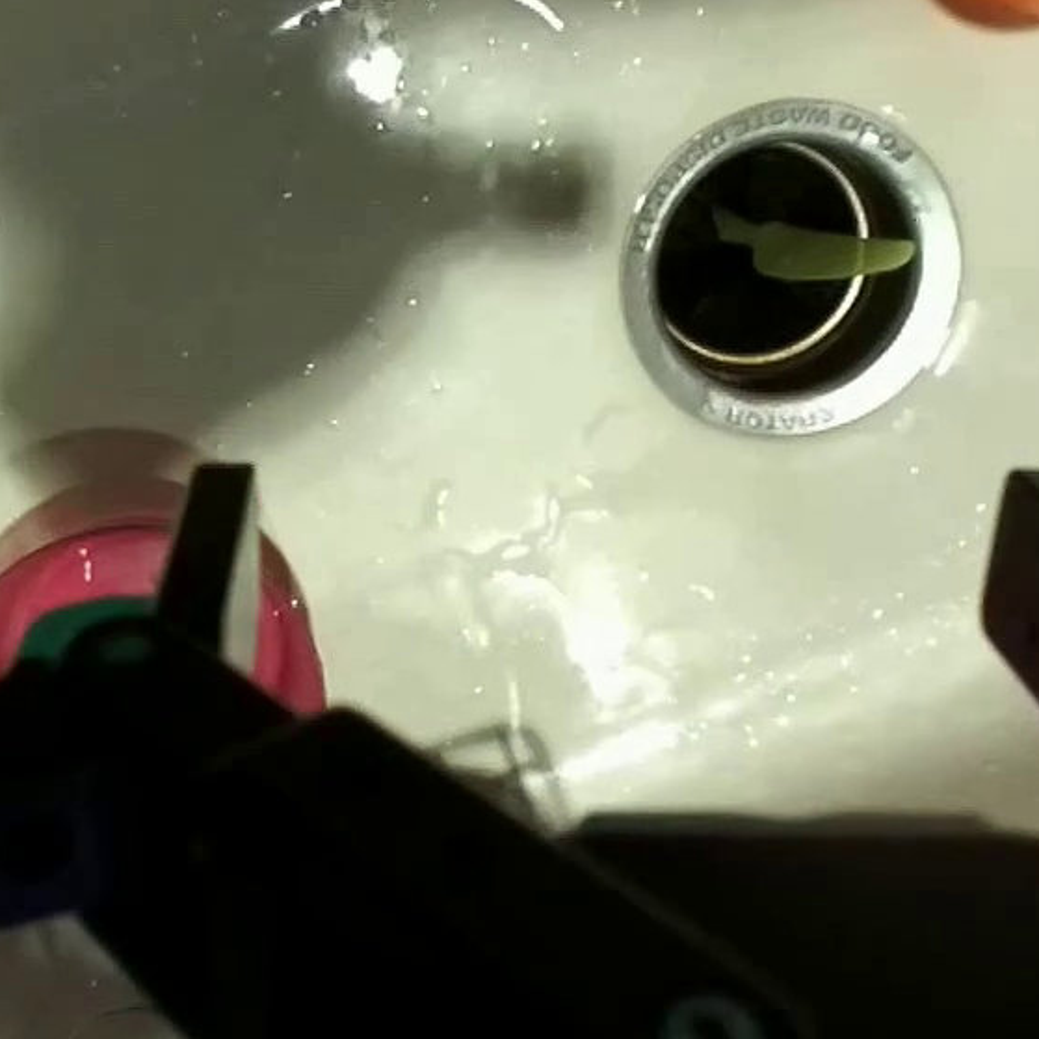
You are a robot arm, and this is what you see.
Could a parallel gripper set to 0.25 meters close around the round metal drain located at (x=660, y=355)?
Yes.
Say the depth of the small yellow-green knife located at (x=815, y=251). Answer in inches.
~17.9 inches.
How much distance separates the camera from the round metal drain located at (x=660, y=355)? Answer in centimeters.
~46.1 centimeters.
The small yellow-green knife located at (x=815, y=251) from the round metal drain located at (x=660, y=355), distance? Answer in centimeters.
~6.1 centimeters.
